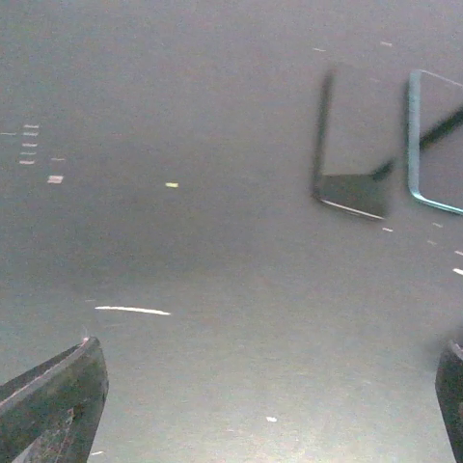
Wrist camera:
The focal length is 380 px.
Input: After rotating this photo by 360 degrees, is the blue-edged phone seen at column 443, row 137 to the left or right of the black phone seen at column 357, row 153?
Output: Right
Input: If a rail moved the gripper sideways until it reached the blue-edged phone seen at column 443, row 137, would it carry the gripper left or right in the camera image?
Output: Right
